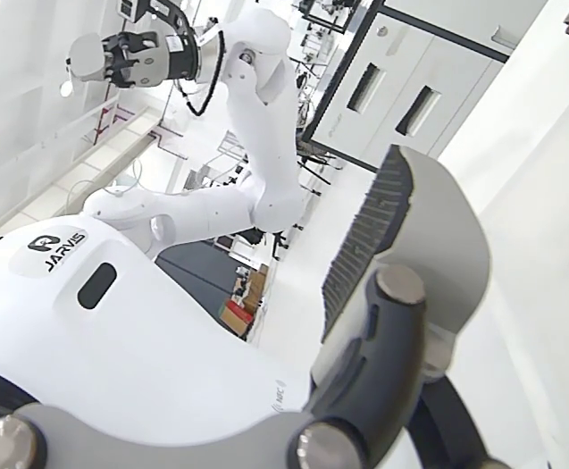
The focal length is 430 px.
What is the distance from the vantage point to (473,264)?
0.09 m

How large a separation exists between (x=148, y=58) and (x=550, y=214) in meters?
0.44

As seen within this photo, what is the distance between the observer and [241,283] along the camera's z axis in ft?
16.09

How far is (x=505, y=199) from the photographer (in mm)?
444

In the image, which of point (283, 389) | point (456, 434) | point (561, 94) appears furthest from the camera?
point (561, 94)

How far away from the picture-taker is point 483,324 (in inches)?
23.34

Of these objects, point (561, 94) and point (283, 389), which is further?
point (561, 94)

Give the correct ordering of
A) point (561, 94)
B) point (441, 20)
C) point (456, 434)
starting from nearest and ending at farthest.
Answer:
1. point (456, 434)
2. point (561, 94)
3. point (441, 20)

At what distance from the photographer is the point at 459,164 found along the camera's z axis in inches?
32.22

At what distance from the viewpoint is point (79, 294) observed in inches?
16.79

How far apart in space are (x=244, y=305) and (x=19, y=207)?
13.021 feet

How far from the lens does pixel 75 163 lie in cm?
651.9

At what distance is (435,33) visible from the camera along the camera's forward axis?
98.3 centimetres

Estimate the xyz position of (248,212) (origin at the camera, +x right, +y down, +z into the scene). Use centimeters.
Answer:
(-6.8, -3.6, 76.8)

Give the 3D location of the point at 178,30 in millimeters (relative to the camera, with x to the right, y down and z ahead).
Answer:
(-128, -247, 485)

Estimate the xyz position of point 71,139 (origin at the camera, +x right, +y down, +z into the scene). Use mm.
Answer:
(-3380, -1434, 6173)

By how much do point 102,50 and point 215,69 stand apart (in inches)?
5.47

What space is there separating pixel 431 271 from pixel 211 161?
6.68 meters

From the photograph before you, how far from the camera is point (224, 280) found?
15.839ft

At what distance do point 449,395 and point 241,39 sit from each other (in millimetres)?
494

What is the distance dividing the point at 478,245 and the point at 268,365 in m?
0.46
